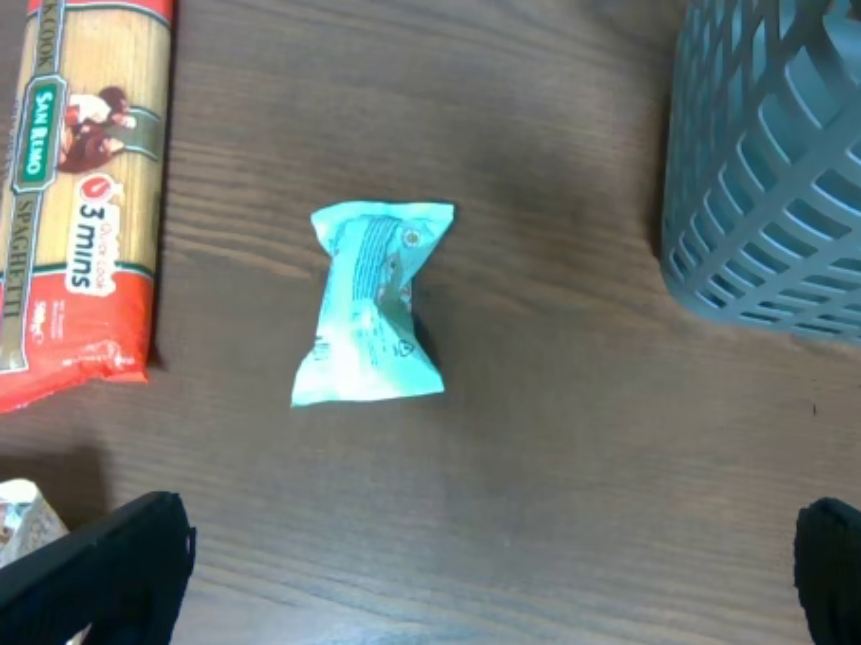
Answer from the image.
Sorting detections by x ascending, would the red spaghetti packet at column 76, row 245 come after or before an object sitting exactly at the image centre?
Before.

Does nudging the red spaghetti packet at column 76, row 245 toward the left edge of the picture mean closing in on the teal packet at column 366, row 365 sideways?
No.

